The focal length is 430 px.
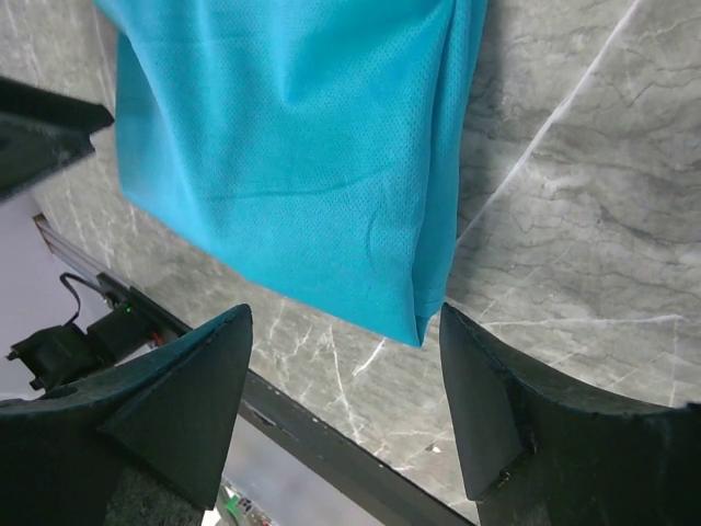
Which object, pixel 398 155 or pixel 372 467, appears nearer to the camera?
pixel 398 155

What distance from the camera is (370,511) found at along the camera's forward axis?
0.46 metres

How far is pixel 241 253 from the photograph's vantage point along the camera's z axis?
0.21 metres

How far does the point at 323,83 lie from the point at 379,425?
28.0cm

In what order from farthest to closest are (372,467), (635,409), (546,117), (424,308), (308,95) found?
1. (372,467)
2. (424,308)
3. (308,95)
4. (546,117)
5. (635,409)

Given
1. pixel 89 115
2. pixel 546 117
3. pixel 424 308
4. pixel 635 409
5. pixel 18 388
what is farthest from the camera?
pixel 18 388

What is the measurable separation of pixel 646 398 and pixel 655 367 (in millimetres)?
19

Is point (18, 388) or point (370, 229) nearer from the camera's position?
point (370, 229)

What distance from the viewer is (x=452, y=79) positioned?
14.6 cm

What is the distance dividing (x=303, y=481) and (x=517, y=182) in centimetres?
51.4

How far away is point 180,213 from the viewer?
238mm

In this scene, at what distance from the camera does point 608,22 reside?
13.1cm

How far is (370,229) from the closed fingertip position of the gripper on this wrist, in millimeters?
41

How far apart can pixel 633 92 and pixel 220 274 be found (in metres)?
0.34

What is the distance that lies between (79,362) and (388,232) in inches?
19.34

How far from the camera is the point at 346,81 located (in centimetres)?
16.5

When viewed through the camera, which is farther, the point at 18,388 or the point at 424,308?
the point at 18,388

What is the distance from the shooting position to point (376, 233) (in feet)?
0.57

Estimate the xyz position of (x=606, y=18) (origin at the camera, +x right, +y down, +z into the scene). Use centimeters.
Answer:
(7.6, -7.4, 13.1)

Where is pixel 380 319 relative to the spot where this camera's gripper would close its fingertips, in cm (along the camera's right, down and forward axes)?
(1.5, 0.9, 5.3)

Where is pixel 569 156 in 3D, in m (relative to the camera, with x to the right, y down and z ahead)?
(0.077, -0.039, 0.158)

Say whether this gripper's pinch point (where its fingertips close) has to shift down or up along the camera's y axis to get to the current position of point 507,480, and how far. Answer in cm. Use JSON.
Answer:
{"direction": "down", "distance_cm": 2.2}

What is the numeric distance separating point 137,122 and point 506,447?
26.1 cm

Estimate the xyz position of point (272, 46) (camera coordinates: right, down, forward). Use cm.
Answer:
(-3.6, -8.9, 17.7)

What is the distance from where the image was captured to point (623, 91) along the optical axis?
138 millimetres

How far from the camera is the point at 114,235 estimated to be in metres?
0.51

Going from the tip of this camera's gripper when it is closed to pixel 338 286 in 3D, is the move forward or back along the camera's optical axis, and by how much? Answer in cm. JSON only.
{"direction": "forward", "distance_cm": 4.9}
